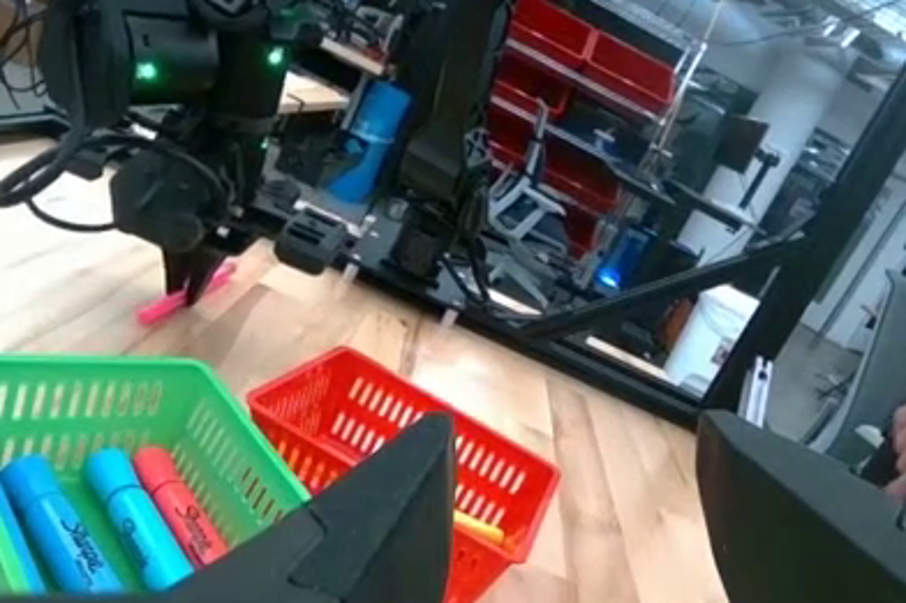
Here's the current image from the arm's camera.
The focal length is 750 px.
The blue marker at [109, 474] sits 28.3 centimetres from the gripper's fingertips.
The green basket at [54, 407] sits 29.0 centimetres from the gripper's fingertips.
